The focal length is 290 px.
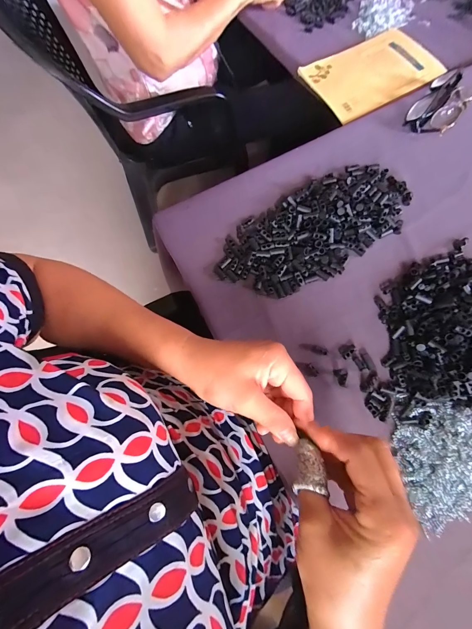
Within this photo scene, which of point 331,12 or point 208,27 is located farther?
point 331,12

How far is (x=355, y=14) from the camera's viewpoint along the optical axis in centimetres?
56.6

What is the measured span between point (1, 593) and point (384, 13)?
2.993 feet

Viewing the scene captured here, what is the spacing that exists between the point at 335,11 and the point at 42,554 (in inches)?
34.90

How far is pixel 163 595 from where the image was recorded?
166 mm

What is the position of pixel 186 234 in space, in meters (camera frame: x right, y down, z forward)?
(-0.067, -0.109, 0.392)

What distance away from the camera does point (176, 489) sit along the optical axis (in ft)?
0.65

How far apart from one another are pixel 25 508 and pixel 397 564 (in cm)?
21.7

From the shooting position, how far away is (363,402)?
31.8cm

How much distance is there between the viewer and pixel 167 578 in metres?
0.17

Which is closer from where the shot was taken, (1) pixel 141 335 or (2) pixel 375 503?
(2) pixel 375 503

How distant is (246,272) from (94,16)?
515mm

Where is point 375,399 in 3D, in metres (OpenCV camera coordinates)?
(0.153, 0.093, 0.316)

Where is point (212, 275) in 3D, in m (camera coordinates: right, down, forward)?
(-0.031, -0.050, 0.372)

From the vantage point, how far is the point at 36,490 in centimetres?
16.0

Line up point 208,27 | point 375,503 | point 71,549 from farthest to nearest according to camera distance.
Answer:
point 208,27
point 375,503
point 71,549

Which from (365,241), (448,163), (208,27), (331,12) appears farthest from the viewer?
(331,12)

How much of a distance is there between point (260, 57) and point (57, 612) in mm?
868

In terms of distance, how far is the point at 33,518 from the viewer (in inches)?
6.10

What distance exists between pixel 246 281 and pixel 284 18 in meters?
0.59

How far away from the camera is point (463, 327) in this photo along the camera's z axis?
1.006 ft

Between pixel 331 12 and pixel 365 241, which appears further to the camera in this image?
pixel 331 12

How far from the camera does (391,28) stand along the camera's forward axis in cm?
54.3
